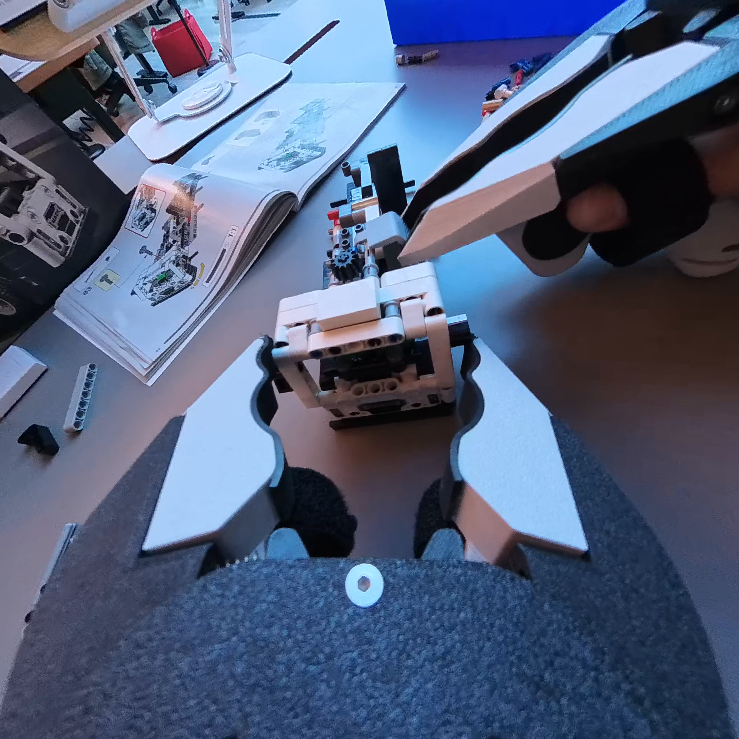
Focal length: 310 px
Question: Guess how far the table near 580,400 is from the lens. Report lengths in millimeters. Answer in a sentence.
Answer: From the viewpoint of this photo, the table near 580,400 is 149 mm away.

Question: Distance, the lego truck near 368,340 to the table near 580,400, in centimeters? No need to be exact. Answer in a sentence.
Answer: The vector from the lego truck near 368,340 to the table near 580,400 has a length of 11 cm.

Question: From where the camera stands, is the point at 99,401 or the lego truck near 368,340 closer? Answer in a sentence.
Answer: Looking at the point at 99,401 and the lego truck near 368,340, the camera sits closer to the lego truck near 368,340.

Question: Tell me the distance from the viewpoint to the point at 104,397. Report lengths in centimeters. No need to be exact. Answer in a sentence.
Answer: The range from the camera to the point at 104,397 is 23 cm.

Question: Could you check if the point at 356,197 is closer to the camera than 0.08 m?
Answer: No.

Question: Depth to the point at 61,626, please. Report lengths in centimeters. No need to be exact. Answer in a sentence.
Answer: The point at 61,626 is at a depth of 5 cm.

